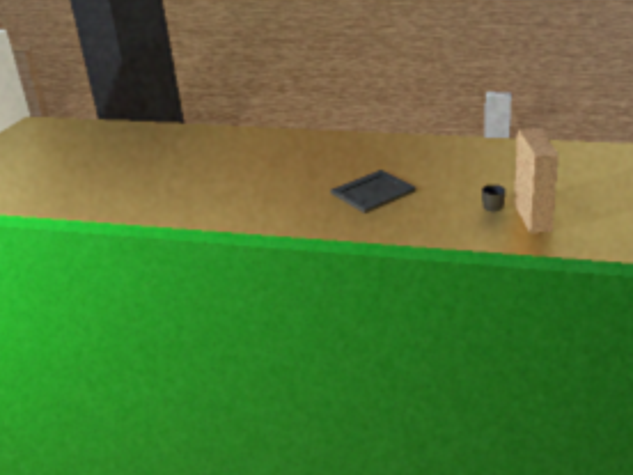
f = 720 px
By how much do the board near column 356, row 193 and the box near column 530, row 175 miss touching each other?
16 centimetres.

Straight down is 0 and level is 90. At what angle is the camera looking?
59°.

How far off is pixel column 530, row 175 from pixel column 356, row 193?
30 centimetres.

